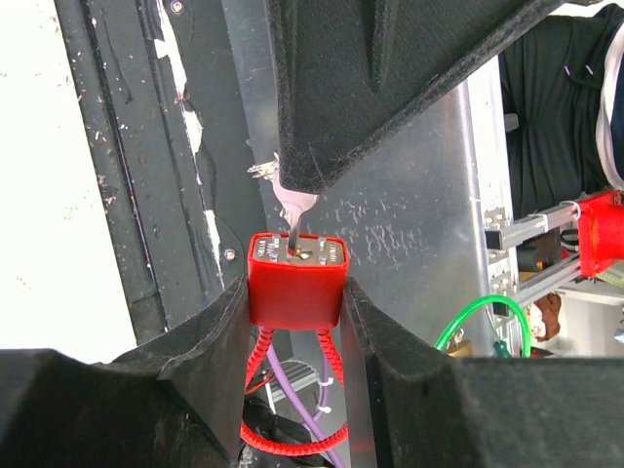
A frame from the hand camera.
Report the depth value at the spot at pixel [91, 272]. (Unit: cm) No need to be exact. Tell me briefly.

From where the picture was taken, the spot at pixel [91, 272] is about 33 cm away.

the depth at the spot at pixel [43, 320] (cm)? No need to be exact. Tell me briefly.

Measured from the camera, the spot at pixel [43, 320] is 31 cm away.

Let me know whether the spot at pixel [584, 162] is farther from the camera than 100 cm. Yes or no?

No.

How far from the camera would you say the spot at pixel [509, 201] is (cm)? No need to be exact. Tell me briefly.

The camera is separated from the spot at pixel [509, 201] by 65 cm.

